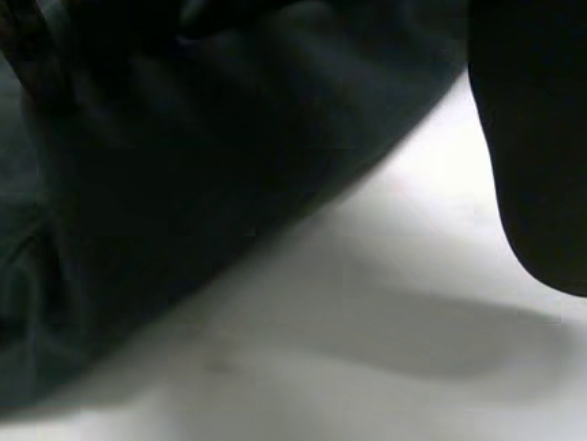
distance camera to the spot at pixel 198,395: 24 cm
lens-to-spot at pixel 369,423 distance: 22 cm
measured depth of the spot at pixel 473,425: 22 cm
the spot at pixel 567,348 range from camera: 23 cm
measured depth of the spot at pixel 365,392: 23 cm
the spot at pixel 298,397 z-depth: 23 cm
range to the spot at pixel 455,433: 21 cm
